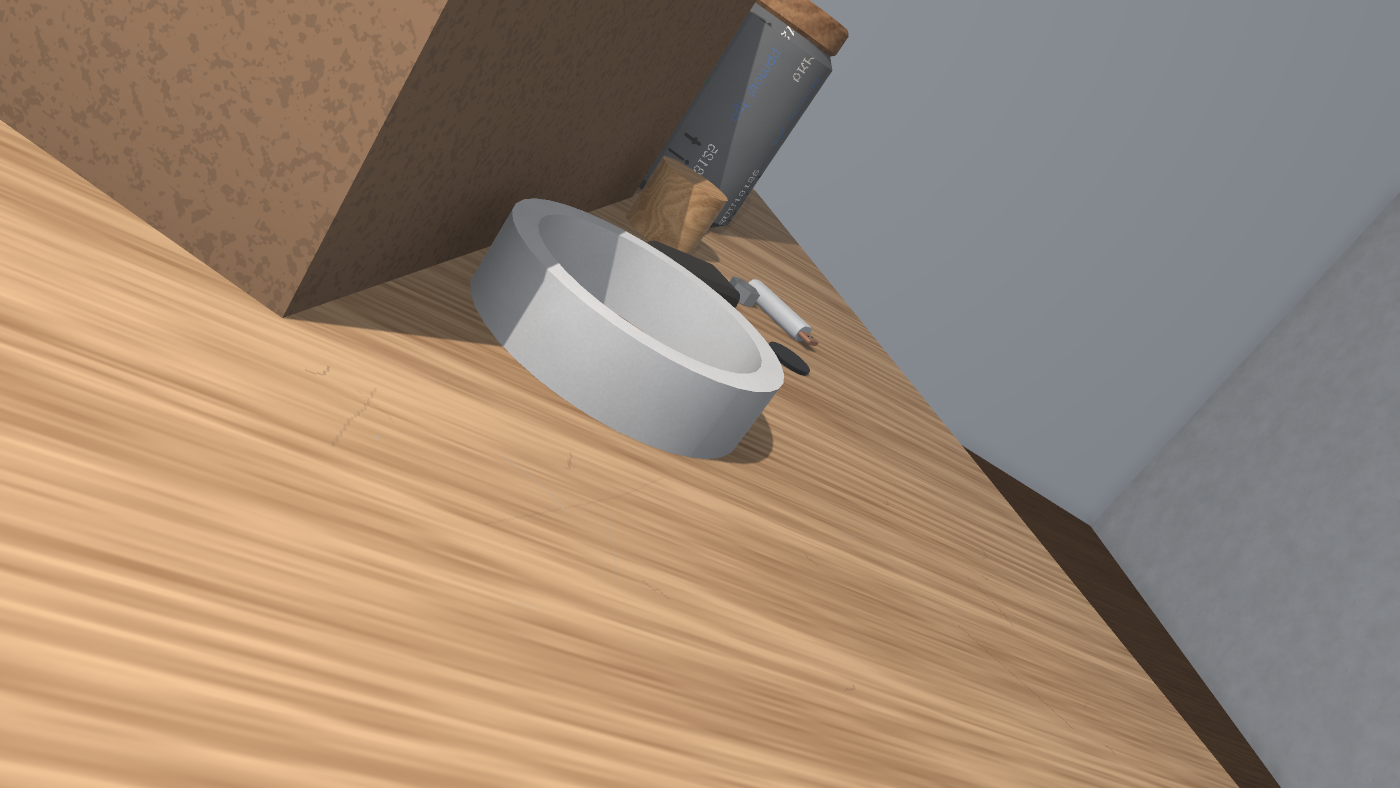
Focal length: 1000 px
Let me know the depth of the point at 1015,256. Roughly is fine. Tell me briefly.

About 3.36 m.

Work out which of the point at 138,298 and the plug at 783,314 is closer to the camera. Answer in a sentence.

The point at 138,298 is the nearer one.

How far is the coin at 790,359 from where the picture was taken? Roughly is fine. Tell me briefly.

0.41 m or so.

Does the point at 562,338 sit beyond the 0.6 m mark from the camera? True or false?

false

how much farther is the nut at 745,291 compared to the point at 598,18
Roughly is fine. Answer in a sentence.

The gap is 0.17 m.

